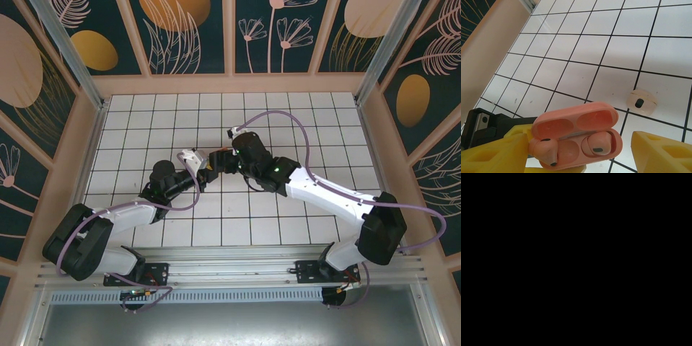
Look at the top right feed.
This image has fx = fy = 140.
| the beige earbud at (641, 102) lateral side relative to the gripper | Right |
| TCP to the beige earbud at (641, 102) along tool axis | 16.2 cm |
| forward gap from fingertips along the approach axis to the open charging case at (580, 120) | 0.8 cm |
